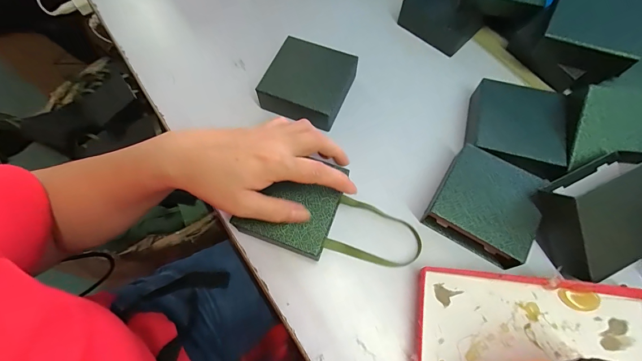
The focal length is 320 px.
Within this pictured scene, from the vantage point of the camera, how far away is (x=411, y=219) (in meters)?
0.34

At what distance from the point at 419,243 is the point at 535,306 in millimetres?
113

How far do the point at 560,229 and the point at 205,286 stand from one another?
43.8 cm

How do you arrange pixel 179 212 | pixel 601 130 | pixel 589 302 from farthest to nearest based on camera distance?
1. pixel 179 212
2. pixel 601 130
3. pixel 589 302

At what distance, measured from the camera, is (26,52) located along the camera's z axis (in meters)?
1.01

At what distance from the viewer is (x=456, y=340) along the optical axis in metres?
0.29

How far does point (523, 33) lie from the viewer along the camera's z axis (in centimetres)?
39.2

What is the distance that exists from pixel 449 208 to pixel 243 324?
0.34 m

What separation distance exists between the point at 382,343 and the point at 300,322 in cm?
7.8

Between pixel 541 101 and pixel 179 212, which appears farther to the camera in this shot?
pixel 179 212

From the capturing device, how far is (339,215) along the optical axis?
13.22 inches

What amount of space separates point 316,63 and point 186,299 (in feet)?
1.13

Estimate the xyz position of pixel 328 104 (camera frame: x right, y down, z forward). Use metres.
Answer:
(0.009, -0.093, 0.388)

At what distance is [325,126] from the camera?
1.187 feet

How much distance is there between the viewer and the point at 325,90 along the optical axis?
39.1 cm

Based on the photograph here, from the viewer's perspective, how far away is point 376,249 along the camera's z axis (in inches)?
12.74

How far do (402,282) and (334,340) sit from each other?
8.4 centimetres

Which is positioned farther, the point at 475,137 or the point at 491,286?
the point at 475,137

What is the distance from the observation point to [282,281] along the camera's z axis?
1.032 feet

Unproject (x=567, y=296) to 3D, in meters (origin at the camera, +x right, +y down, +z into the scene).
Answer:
(0.221, 0.104, 0.286)

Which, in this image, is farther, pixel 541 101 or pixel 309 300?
pixel 541 101

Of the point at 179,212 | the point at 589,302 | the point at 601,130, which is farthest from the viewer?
the point at 179,212

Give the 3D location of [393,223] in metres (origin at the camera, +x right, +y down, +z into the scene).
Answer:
(0.075, 0.045, 0.333)
